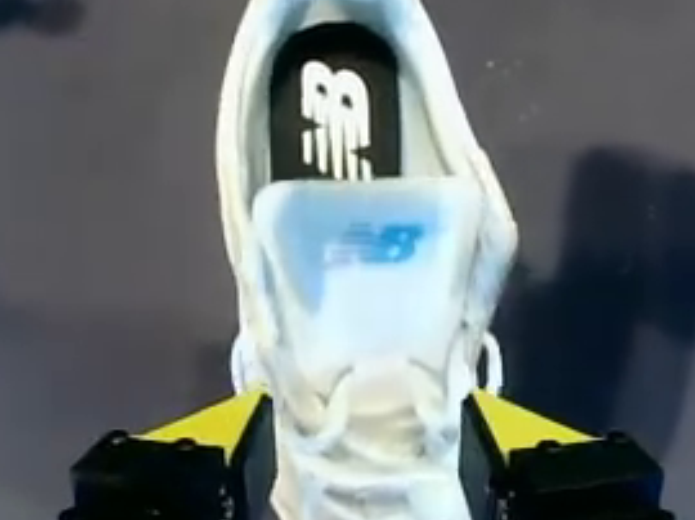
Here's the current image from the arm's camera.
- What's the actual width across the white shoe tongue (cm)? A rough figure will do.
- 6 cm.
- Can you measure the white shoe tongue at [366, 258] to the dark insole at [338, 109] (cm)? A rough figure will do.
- 10 cm.
